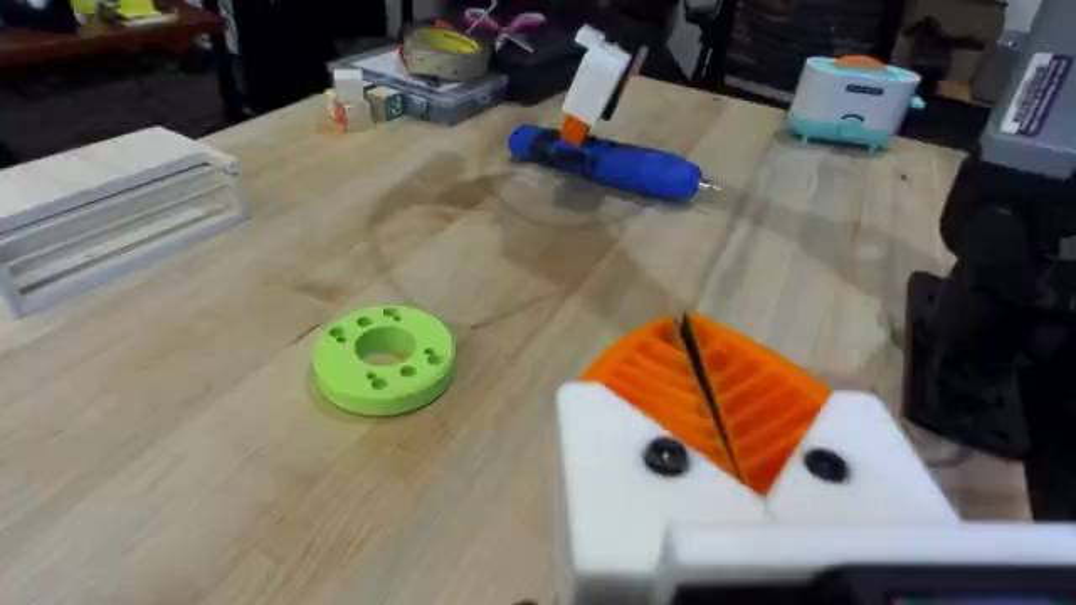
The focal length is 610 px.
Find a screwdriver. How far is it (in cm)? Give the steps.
Pixel: (644, 170)
Edges: (510, 141), (718, 187)
Apparent size = sqrt((718 - 510)^2 + (187 - 141)^2) = 213 px
Physical size ≈ 23.0 cm
Depth = focal length * physical size / apparent size = 610 * 23.0 / 213 = 65.9 cm
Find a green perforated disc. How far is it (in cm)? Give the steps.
Pixel: (387, 347)
Edges: (315, 361), (454, 361)
Apparent size = 454 - 315 = 139 px
Physical size ≈ 8.4 cm
Depth = focal length * physical size / apparent size = 610 * 8.4 / 139 = 36.9 cm
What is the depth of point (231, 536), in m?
0.299
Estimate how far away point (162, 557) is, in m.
0.288
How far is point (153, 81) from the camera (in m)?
3.105
